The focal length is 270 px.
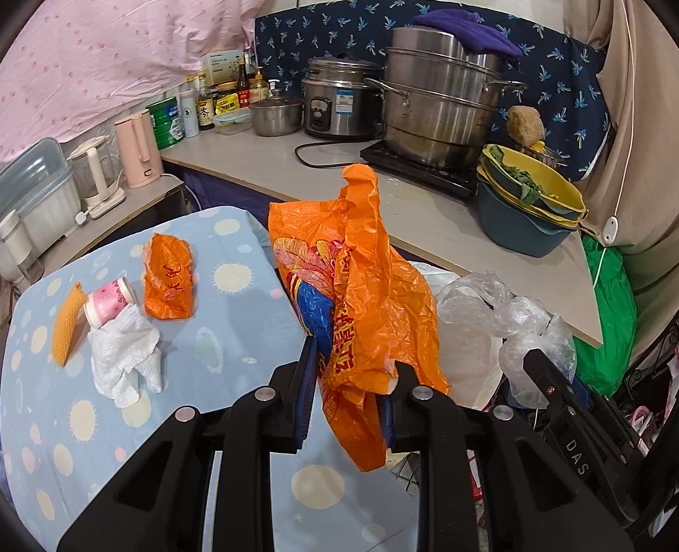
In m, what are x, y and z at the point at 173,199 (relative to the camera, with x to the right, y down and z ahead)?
(-0.505, -0.230, 0.682)

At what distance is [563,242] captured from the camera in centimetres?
48.1

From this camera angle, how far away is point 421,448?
67 mm

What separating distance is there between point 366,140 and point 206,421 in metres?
0.854

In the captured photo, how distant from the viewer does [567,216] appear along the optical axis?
1.070ft

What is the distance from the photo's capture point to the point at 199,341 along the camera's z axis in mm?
316

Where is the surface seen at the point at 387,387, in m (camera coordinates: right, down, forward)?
(0.015, 0.036, 0.081)

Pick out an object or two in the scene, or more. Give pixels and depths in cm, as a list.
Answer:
- small table (178, 379): 27.4 cm

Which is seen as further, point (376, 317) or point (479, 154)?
point (479, 154)

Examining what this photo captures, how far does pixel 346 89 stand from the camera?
2.029 feet

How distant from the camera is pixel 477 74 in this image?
35.8 cm

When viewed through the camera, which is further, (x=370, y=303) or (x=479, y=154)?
(x=479, y=154)

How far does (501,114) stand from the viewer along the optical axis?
2.089 feet

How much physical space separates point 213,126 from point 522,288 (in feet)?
3.772

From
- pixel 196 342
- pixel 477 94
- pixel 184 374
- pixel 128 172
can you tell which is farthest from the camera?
pixel 128 172

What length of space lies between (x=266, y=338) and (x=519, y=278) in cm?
40.9

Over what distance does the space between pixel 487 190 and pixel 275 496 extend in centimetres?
52.9

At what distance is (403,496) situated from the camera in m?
0.209
